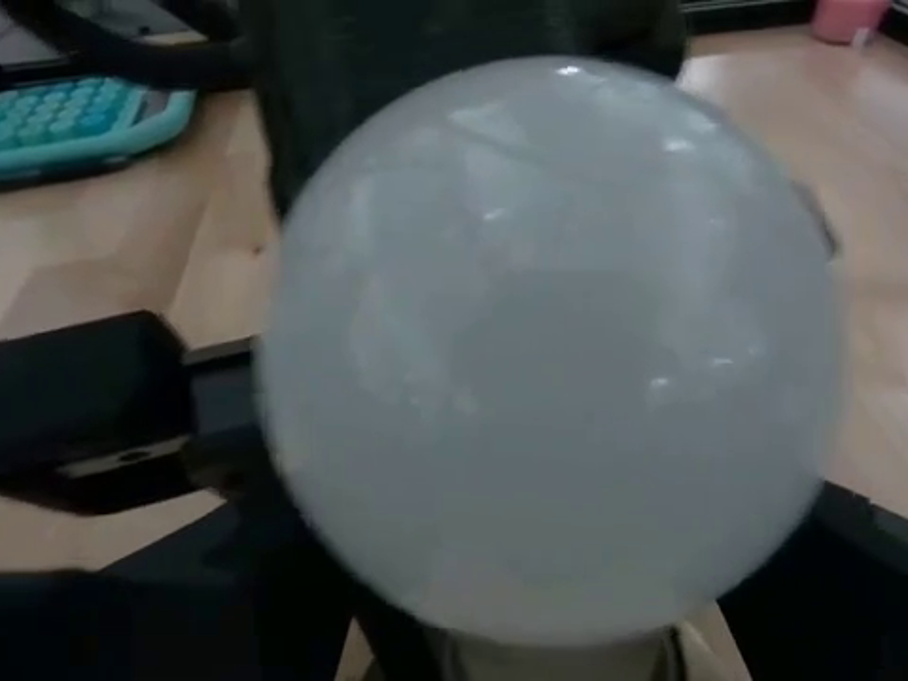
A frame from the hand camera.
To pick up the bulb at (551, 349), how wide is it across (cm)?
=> 6.1 cm.
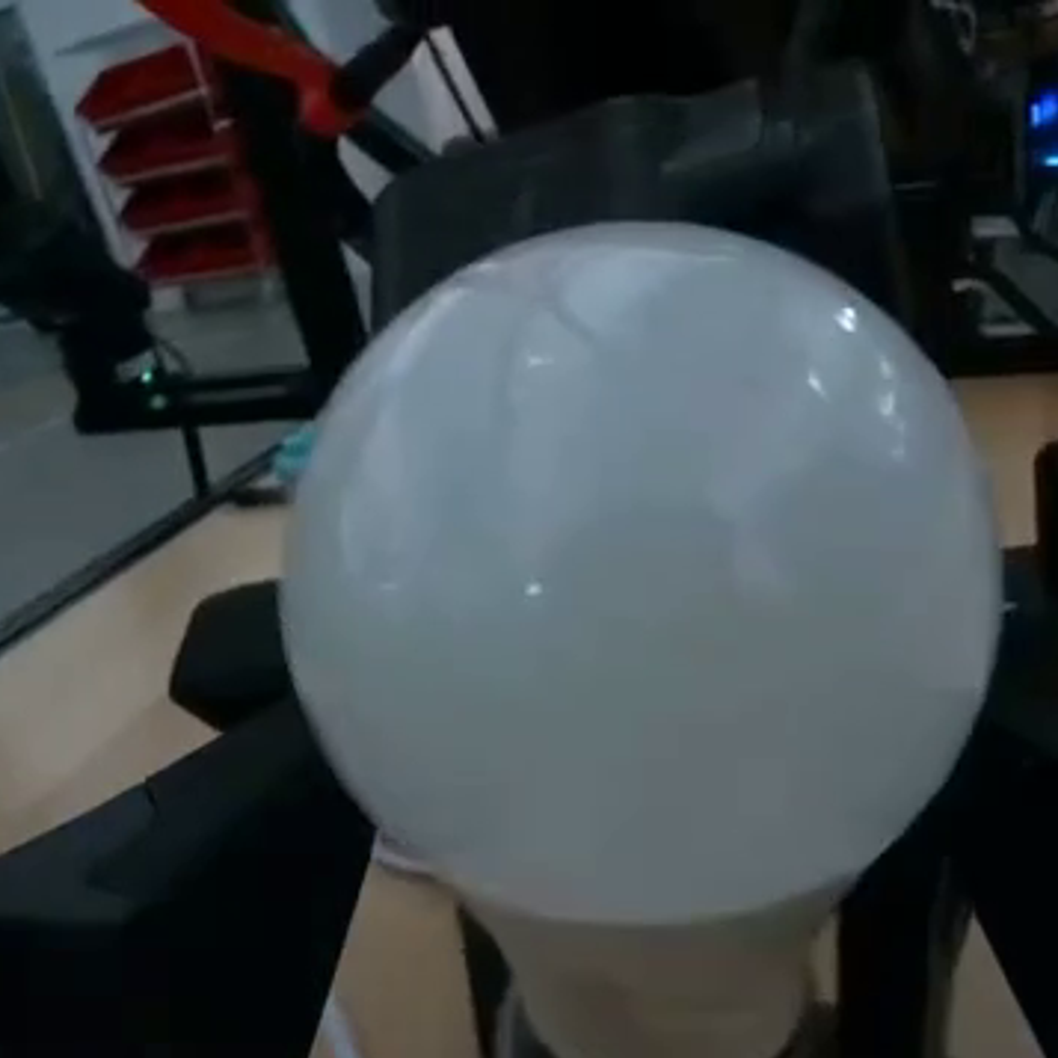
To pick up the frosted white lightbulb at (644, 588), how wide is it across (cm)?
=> 5.3 cm.
